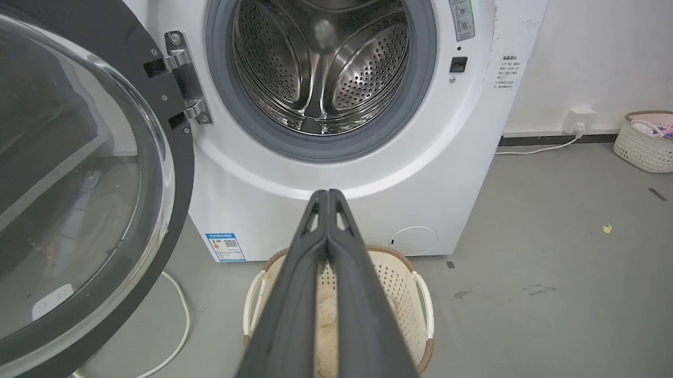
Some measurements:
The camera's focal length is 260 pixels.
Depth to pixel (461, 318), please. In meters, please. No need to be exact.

0.55m.

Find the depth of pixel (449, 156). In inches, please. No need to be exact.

18in.

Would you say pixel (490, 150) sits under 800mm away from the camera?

Yes.

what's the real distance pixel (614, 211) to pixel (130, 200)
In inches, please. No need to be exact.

47in.

